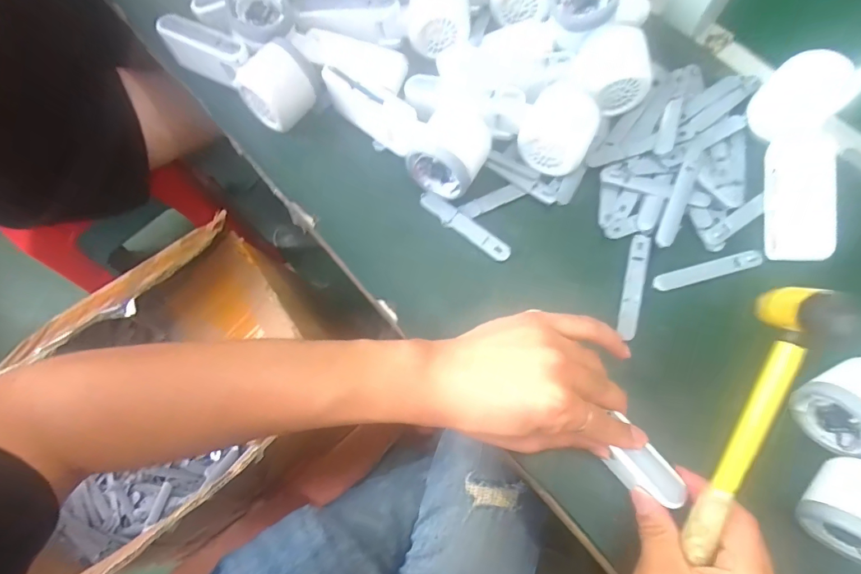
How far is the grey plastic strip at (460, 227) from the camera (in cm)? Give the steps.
Endpoints: (421, 196), (508, 258)
Actual size ≈ 9.5 cm
Apparent size = √((508 - 421)² + (258 - 196)²) = 107 px
Focal length ≈ 430 px
Depth = focal length × actual size / apparent size = 430 × 9.5 / 107 = 38.2 cm
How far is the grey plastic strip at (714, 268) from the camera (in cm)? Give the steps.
Endpoints: (652, 286), (763, 255)
Actual size ≈ 9.9 cm
Apparent size = √((763 - 652)² + (286 - 255)²) = 115 px
Depth = focal length × actual size / apparent size = 430 × 9.9 / 115 = 37.0 cm
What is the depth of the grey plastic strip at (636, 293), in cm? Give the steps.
Endpoints: (642, 234), (624, 340)
Actual size ≈ 9.1 cm
Apparent size = √((642 - 624)² + (340 - 234)²) = 108 px
Depth = focal length × actual size / apparent size = 430 × 9.1 / 108 = 36.2 cm
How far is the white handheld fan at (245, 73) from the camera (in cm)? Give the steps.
Endpoints: (166, 14), (307, 113)
Actual size ≈ 16.1 cm
Apparent size = √((307 - 166)² + (113 - 14)²) = 172 px
Depth = focal length × actual size / apparent size = 430 × 16.1 / 172 = 40.3 cm
